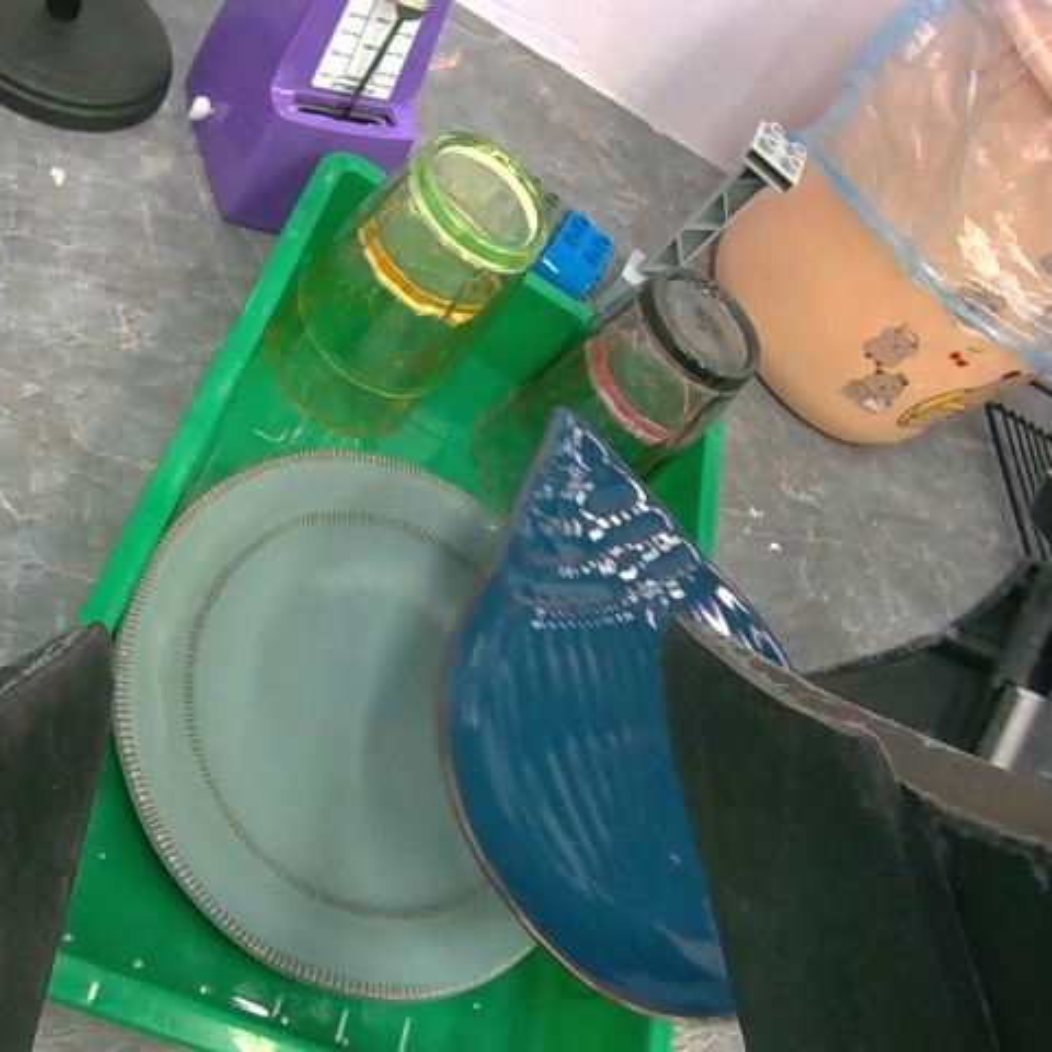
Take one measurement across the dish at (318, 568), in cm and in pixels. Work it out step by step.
Physical size ≈ 20.5 cm
Edge pixels: (292, 456), (335, 989)
Size in pixels = √((335 - 292)² + (989 - 456)²) = 535 px
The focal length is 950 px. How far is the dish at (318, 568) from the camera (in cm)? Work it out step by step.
Distance = focal length · physical size / size in pixels = 950 · 20.5 / 535 = 36.4 cm
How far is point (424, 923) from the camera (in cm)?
34.9
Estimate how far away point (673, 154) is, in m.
0.73
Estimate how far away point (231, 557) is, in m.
0.38
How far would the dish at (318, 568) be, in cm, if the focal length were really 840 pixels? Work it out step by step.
Distance = focal length · physical size / size in pixels = 840 · 20.5 / 535 = 32.2 cm
